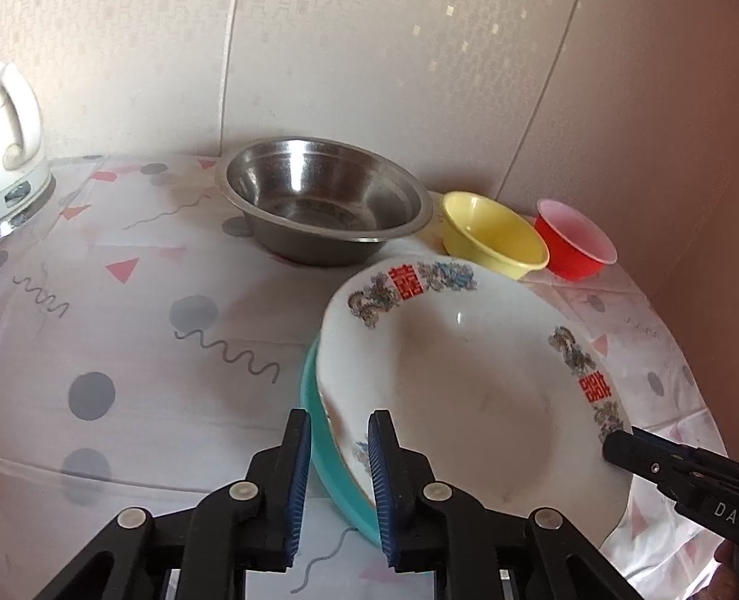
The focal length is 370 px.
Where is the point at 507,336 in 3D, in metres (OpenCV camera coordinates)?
(0.095, 0.024, 0.239)

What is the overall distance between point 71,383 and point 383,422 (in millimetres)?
176

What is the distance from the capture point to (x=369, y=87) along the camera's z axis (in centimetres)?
36.8

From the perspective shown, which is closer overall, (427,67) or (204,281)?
(204,281)

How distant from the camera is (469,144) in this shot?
0.447 metres

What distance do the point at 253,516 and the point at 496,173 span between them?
1.727ft

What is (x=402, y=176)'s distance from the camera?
32.4cm

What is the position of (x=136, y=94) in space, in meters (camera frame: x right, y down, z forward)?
(-0.246, -0.231, 0.295)

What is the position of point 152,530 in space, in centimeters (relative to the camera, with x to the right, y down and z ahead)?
(-4.5, 4.9, 5.6)

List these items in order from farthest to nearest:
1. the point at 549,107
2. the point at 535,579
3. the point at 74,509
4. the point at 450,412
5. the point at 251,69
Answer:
the point at 549,107 > the point at 251,69 > the point at 450,412 > the point at 74,509 > the point at 535,579

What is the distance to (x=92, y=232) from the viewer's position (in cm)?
23.7

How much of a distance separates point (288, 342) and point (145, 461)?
0.359 ft

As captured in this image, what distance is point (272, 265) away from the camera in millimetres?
263

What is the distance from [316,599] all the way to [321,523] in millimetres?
38

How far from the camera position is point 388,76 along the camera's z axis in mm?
363

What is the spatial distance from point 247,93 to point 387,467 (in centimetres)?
39.3

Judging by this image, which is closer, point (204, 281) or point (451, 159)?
point (204, 281)

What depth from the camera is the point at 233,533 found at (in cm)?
5.8

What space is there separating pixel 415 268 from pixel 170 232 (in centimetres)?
19.4

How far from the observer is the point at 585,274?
0.370 m

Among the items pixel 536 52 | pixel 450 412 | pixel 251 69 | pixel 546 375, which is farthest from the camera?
pixel 536 52

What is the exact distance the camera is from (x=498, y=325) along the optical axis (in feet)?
0.790

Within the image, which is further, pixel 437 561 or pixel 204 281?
pixel 204 281
